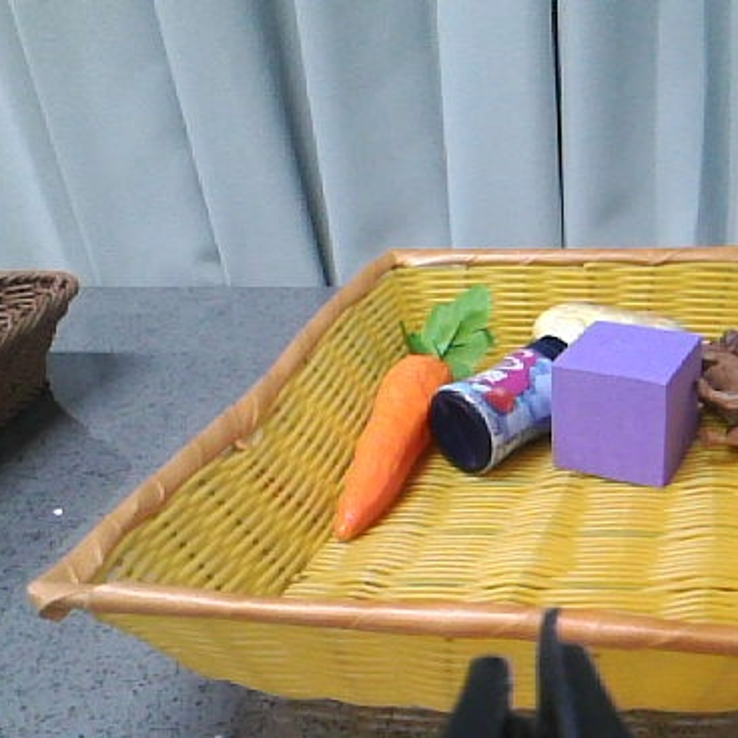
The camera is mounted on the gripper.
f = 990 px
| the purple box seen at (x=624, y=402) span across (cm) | 7.7 |
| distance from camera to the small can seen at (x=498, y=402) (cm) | 49.5 |
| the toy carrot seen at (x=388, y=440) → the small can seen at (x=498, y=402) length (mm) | 58 |
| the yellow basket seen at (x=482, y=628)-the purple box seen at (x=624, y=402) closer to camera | yellow basket |
